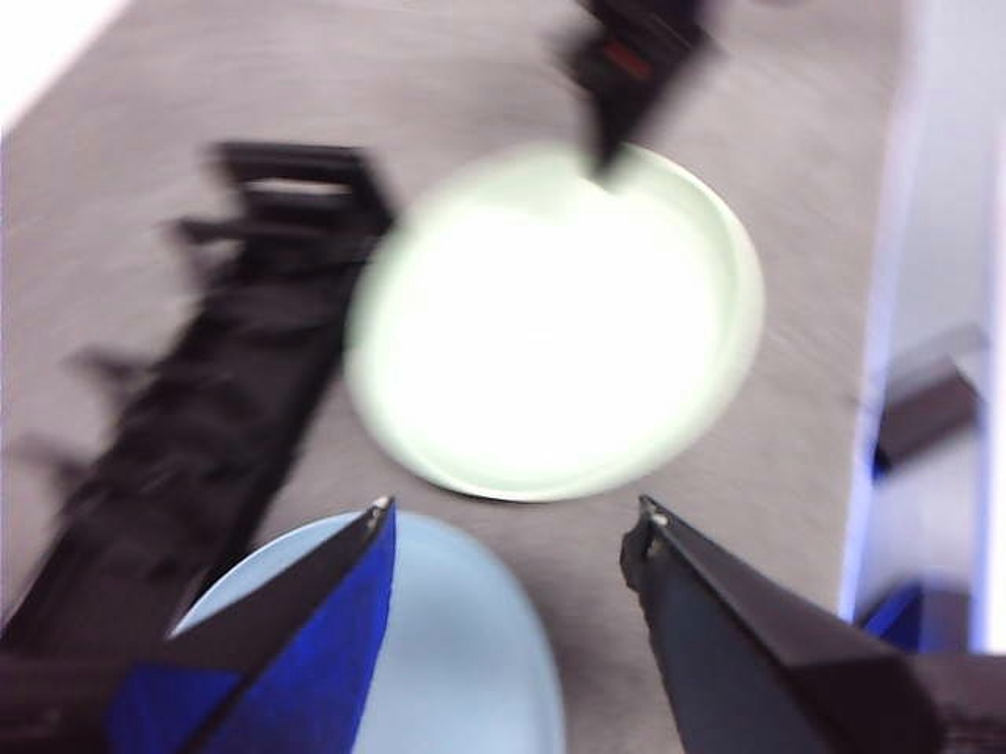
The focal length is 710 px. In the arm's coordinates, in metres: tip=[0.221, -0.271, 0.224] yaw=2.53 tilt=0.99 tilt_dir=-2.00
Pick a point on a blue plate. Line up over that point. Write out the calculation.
Blue plate: at (472, 658)
Going straight down, the gripper lands at: (656, 723)
Gap right in the image ≈ -0.082 m
Gap up in the image ≈ 0.032 m
Image right, in the arm's axes = (cos(yaw), sin(yaw)) = (cos(2.53), sin(2.53)) = (-0.819, 0.574)
Image up, in the arm's axes = (-sin(yaw), cos(yaw)) = (-0.574, -0.819)
Move = gap right × image right + gap up × image up = -0.082 × (-0.819, 0.574) + 0.032 × (-0.574, -0.819) = (0.049, -0.073) m
Target = tip + move = (0.221, -0.271) + (0.049, -0.073) = (0.270, -0.344) m
Distance to move = √(0.049² + (-0.073)²) = 0.088 m
Lined up already (within 0.02 m)? 0.088 ≥ 0.02, so no
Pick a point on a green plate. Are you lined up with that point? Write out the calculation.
Green plate: at (549, 324)
Going straight down, the gripper lands at: (656, 723)
Gap right in the image ≈ -0.034 m
Gap up in the image ≈ 0.210 m
Image right, in the arm's axes = (cos(yaw), sin(yaw)) = (cos(2.53), sin(2.53)) = (-0.819, 0.574)
Image up, in the arm's axes = (-sin(yaw), cos(yaw)) = (-0.574, -0.819)
Move = gap right × image right + gap up × image up = -0.034 × (-0.819, 0.574) + 0.210 × (-0.574, -0.819) = (-0.093, -0.192) m
Target = tip + move = (0.221, -0.271) + (-0.093, -0.192) = (0.128, -0.463) m
Distance to move = √((-0.093)² + (-0.192)²) = 0.213 m
Lined up (within 0.02 m)? 0.213 ≥ 0.02, so no
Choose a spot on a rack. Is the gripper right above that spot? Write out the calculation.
Rack: at (189, 395)
Going straight down, the gripper lands at: (656, 723)
Gap right in the image ≈ -0.250 m
Gap up in the image ≈ 0.186 m
Image right, in the arm's axes = (cos(yaw), sin(yaw)) = (cos(2.53), sin(2.53)) = (-0.819, 0.574)
Image up, in the arm's axes = (-sin(yaw), cos(yaw)) = (-0.574, -0.819)
Move = gap right × image right + gap up × image up = -0.250 × (-0.819, 0.574) + 0.186 × (-0.574, -0.819) = (0.098, -0.296) m
Target = tip + move = (0.221, -0.271) + (0.098, -0.296) = (0.319, -0.567) m
Distance to move = √(0.098² + (-0.296)²) = 0.312 m
Lined up (within 0.02 m)? 0.312 ≥ 0.02, so no
